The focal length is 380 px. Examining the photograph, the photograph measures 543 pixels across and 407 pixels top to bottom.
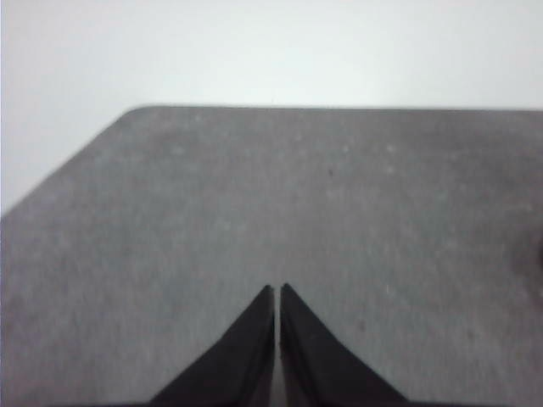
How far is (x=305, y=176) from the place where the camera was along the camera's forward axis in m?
0.47

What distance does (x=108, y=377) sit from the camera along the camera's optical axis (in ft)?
0.77

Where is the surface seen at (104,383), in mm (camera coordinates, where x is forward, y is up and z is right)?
(231, -107, -103)

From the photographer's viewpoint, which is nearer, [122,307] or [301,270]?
[122,307]

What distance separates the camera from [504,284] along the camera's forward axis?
1.013 ft

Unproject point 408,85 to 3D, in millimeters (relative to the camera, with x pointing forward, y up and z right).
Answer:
(681, 209, 230)

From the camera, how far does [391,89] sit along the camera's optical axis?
2.245ft

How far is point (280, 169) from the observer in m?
0.48

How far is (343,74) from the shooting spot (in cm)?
67.1

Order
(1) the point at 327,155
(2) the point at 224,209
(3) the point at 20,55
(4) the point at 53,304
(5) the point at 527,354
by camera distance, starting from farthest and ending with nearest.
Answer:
(3) the point at 20,55 → (1) the point at 327,155 → (2) the point at 224,209 → (4) the point at 53,304 → (5) the point at 527,354

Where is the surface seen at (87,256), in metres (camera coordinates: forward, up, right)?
(0.334, -0.045, -0.164)

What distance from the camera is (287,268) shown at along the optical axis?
1.058ft

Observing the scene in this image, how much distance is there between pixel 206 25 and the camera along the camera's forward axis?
63.5 centimetres

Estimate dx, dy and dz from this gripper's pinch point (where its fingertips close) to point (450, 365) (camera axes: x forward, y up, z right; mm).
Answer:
(121, -73, 108)

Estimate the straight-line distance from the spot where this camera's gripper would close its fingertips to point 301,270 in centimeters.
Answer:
20.0

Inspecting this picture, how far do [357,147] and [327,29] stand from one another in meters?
0.23

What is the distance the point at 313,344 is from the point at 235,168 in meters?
0.41

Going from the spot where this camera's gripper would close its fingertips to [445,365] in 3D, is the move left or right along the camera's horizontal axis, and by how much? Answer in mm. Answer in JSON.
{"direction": "right", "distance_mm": 105}

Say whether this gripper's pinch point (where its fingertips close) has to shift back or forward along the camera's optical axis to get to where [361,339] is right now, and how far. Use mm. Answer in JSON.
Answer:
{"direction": "forward", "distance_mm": 138}

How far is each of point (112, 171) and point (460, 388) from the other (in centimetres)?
42.1

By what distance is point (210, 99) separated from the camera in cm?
69.4

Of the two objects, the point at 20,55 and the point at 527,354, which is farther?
the point at 20,55

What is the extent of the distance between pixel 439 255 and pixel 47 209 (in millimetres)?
383

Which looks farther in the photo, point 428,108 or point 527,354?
point 428,108

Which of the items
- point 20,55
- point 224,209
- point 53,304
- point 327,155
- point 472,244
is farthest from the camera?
point 20,55

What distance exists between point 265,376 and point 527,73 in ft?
2.52

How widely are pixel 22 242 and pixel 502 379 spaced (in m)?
0.39
